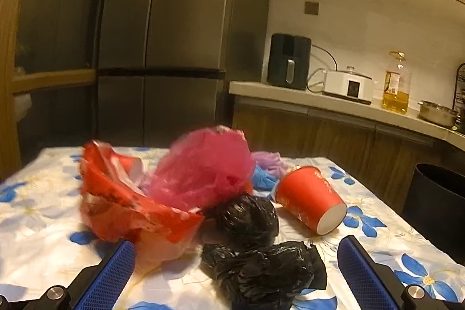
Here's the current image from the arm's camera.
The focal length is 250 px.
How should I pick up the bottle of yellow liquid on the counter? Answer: Grip it firmly and keep it upright
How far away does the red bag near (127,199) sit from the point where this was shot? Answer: 0.190 m.
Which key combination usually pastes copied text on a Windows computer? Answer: Ctrl + V
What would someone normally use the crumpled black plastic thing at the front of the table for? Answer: Holding or carrying things, or rubbish
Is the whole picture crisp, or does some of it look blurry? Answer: Some of it looks blurry
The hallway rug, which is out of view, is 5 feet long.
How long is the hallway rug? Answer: 5 feet
